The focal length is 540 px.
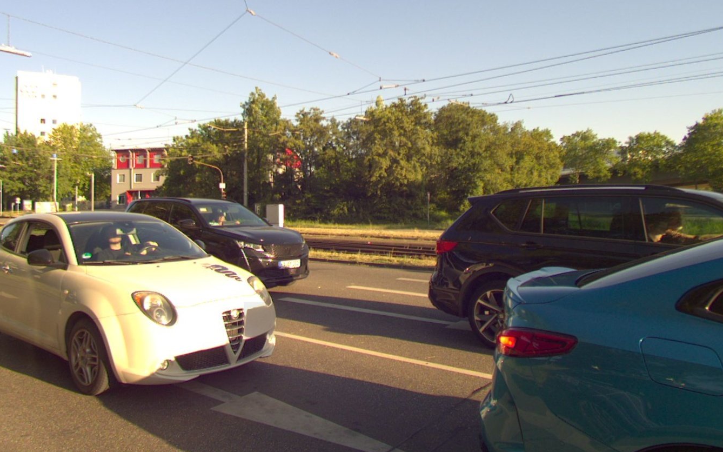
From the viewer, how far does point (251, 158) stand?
62524 millimetres

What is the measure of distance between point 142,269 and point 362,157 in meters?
48.0

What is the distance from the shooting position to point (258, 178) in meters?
61.7

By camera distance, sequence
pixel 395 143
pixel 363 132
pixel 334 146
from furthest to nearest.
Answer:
pixel 334 146 > pixel 363 132 > pixel 395 143

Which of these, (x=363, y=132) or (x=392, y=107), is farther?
(x=363, y=132)

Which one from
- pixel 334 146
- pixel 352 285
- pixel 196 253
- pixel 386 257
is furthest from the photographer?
pixel 334 146

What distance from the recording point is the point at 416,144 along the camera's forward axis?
48.5 metres

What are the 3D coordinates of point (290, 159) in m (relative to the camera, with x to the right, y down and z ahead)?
(-7.22, -6.55, 54.18)

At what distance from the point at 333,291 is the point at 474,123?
40.1 m

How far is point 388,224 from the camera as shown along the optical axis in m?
48.2

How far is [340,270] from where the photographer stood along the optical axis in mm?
13222

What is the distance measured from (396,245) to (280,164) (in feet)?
112

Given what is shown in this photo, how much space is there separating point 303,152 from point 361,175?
10.0 m

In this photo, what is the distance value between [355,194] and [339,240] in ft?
84.5

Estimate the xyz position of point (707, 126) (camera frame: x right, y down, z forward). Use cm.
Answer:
(4562, -1298, 7570)

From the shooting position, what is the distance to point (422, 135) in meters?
49.3

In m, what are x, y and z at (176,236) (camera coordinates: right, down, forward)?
(-1.97, 0.11, 5.63)

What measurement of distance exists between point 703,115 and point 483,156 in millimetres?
46007

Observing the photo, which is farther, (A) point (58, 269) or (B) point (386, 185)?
(B) point (386, 185)

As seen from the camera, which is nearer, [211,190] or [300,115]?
[300,115]

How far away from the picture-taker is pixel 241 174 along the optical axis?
6430 centimetres

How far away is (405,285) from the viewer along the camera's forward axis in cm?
1066

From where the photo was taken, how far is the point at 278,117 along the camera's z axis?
62.3m
